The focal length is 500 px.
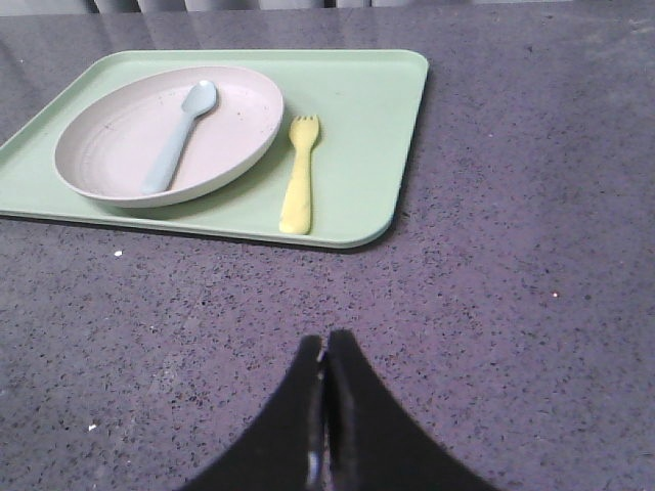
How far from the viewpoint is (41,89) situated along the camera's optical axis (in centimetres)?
57.3

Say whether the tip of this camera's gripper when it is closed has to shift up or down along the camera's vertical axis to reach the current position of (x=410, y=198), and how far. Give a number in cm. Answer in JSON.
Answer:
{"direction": "up", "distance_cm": 5.7}

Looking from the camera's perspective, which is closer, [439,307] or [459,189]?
[439,307]

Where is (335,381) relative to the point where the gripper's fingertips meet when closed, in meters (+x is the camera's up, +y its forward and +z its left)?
(0.006, -0.026, 0.001)

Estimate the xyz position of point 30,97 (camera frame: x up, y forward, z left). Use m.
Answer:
(0.150, 0.562, 0.325)

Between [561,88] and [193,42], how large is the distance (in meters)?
0.41

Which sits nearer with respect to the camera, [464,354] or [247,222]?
[464,354]

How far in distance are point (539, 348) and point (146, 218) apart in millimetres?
288

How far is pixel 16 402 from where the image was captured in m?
0.29

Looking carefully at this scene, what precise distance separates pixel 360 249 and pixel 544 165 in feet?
0.51

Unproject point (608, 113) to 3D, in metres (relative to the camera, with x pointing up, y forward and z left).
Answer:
(0.098, 0.413, -0.231)

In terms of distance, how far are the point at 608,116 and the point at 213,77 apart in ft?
1.17

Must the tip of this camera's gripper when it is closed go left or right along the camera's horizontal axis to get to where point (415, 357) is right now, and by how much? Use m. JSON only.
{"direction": "right", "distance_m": 0.048}

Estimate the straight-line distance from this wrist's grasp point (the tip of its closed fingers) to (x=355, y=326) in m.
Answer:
0.19

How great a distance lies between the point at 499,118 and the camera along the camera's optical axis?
0.43 metres

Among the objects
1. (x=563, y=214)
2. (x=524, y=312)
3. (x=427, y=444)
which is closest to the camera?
(x=427, y=444)

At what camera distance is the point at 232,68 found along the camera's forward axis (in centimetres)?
49.3

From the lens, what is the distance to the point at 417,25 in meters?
0.57

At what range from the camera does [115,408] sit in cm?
28.4

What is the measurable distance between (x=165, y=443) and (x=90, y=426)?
0.05m

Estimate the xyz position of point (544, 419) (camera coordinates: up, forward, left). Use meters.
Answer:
(-0.091, 0.249, -0.108)

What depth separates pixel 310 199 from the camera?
15.07 inches

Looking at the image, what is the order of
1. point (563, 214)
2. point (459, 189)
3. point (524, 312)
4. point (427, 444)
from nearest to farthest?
point (427, 444), point (524, 312), point (563, 214), point (459, 189)

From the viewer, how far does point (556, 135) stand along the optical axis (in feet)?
1.32

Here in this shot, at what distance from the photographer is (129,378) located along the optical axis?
0.971 feet

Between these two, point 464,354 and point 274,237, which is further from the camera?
point 274,237

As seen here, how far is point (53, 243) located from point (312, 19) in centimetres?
40.2
